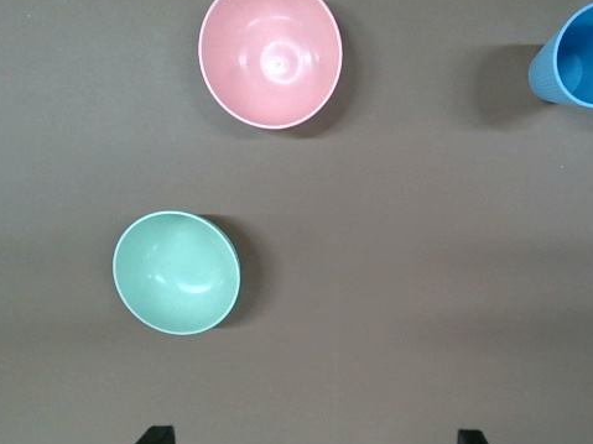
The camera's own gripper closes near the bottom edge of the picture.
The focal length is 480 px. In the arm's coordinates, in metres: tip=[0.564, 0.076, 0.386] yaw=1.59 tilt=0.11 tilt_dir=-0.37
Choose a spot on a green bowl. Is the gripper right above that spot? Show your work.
Green bowl: at (173, 262)
Spot straight below the gripper: (353, 244)
Gap right in the picture ≈ -0.203 m
Gap up in the picture ≈ -0.017 m
Picture right, in the arm's axes = (cos(yaw), sin(yaw)) = (cos(1.59), sin(1.59)) = (-0.019, 1.000)
Picture up, in the arm's axes = (-sin(yaw), cos(yaw)) = (-1.000, -0.019)
Move = gap right · picture right + gap up · picture up = -0.203 · (-0.019, 1.000) + (-0.017) · (-1.000, -0.019) = (0.021, -0.203) m
New position = tip + move = (0.564, 0.076) + (0.021, -0.203) = (0.585, -0.127) m
Distance to move = √(0.021² + (-0.203)²) = 0.204 m
Lined up (within 0.02 m)? 0.204 ≥ 0.02, so no
